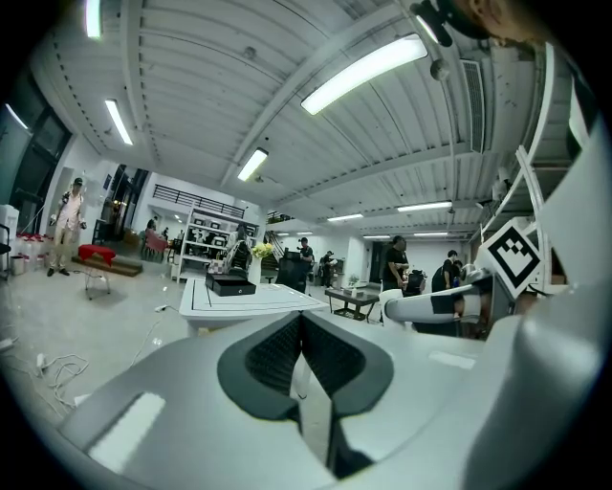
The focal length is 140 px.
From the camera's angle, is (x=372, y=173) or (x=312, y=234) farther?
(x=312, y=234)

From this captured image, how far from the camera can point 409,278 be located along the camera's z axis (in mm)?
4026

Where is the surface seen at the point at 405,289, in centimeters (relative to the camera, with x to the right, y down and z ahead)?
(341.5, 156.9, 403.7)

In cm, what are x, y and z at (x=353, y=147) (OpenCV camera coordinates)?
(83.6, -155.1, 205.1)

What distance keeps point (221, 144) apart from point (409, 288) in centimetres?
626.4

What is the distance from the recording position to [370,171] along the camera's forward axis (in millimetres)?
2384

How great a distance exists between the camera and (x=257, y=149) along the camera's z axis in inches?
75.32

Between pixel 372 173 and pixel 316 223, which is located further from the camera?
pixel 316 223

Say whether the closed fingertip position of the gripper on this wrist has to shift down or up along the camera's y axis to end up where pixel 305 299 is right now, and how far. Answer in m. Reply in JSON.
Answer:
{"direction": "down", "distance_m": 0.344}

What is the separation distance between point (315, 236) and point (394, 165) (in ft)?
12.980

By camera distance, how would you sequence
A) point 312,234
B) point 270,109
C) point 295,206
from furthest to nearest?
point 312,234 > point 295,206 > point 270,109

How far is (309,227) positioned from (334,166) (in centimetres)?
295.3

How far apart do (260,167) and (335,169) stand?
163.7 cm

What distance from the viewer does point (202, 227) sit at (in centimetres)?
315.1

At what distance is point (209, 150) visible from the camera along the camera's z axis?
7.858ft

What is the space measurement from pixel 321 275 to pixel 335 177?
343.3cm

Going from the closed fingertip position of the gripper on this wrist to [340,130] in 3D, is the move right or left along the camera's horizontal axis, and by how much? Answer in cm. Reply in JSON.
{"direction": "right", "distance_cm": 54.3}

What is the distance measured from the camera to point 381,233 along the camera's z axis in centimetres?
524.5

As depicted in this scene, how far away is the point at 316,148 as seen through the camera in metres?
2.235

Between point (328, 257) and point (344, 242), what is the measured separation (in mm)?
843

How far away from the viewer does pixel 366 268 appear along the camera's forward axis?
5301mm

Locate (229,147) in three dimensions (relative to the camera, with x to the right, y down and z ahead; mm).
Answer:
(-1428, -1837, 2335)

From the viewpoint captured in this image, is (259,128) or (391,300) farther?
(259,128)

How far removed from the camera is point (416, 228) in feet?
15.354

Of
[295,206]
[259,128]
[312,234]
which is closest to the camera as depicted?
[259,128]

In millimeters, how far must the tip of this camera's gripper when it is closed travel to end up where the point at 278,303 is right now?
748

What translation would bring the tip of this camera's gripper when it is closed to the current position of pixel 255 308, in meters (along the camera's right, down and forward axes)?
(-0.235, 0.271, 0.537)
